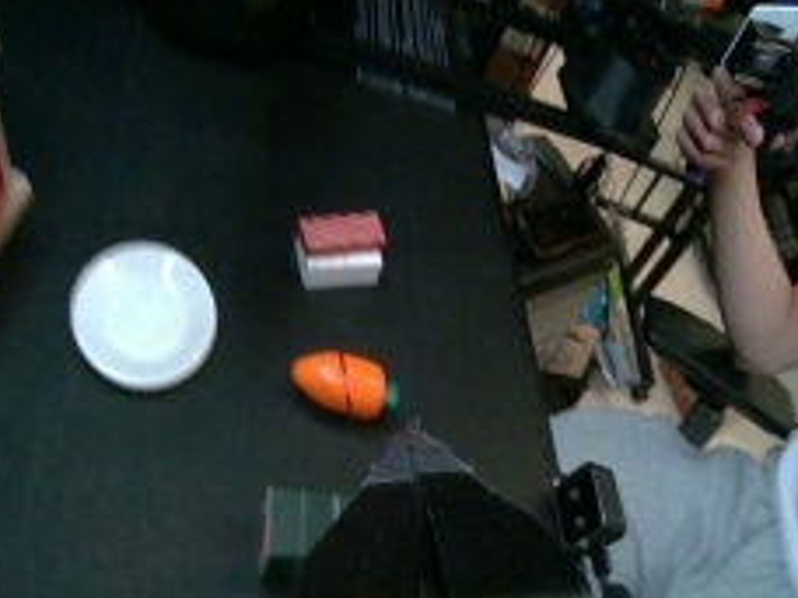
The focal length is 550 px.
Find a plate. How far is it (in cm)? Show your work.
Location: (141, 312)
Endpoints: (143, 243), (143, 389)
Size in the image = 389 - 243 = 146 px
Actual size ≈ 10.0 cm
Depth = focal length * actual size / size in the image = 550 * 10.0 / 146 = 37.7 cm
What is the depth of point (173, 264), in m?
0.428
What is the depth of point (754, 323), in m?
0.718
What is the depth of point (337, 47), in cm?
60.8
